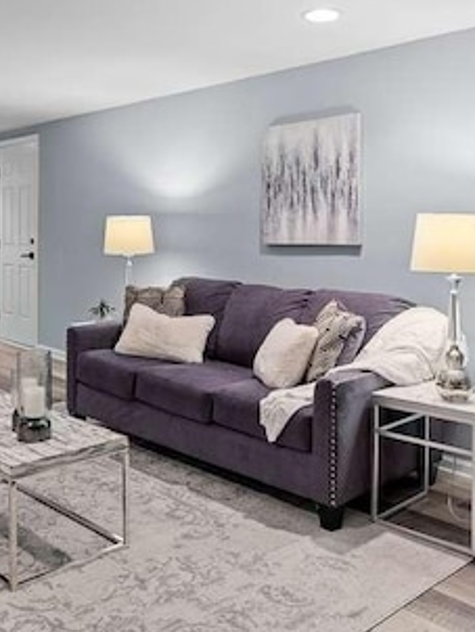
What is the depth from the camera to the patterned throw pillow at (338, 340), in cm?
338.5
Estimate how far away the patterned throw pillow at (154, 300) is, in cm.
447.7
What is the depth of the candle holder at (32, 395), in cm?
269.9
